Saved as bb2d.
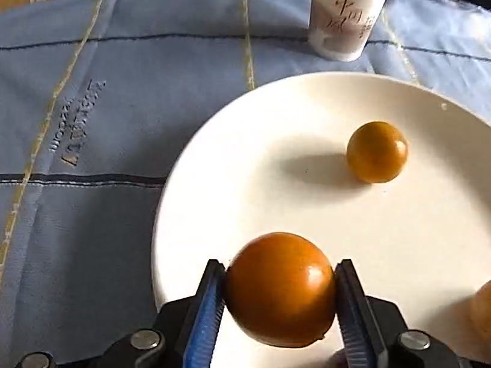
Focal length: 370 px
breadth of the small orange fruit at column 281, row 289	3.4 cm
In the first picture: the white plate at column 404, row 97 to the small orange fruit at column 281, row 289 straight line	19.9 cm
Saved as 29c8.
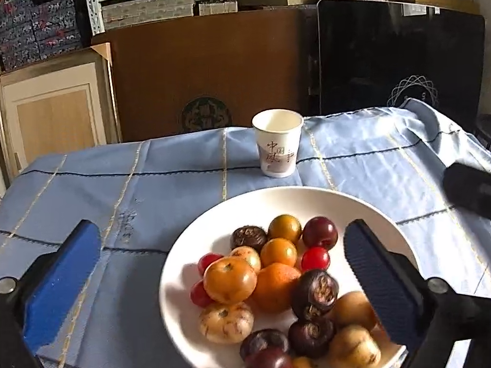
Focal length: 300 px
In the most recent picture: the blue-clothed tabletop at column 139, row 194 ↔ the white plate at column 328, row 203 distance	27.3 cm
